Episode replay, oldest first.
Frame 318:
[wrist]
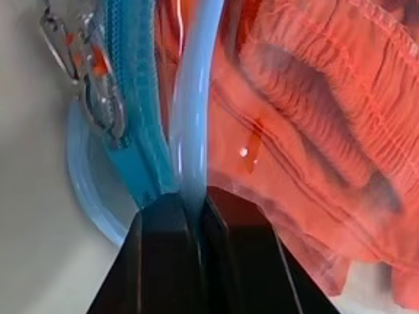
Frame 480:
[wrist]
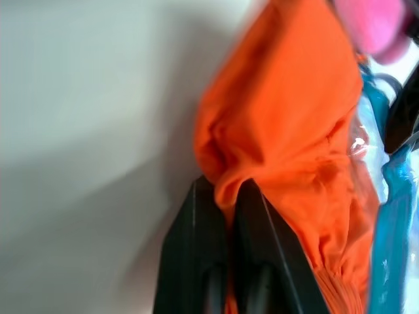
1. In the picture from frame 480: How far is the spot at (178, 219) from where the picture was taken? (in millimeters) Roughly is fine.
62 mm
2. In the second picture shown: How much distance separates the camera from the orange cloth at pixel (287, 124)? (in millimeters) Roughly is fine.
87 mm
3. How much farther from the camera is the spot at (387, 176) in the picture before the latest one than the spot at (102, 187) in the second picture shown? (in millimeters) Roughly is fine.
65 mm
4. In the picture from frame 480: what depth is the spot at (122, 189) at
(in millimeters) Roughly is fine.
81 mm
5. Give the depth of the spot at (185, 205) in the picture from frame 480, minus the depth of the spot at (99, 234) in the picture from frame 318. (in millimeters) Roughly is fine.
-67 mm
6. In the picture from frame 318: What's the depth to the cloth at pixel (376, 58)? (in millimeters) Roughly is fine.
127 mm
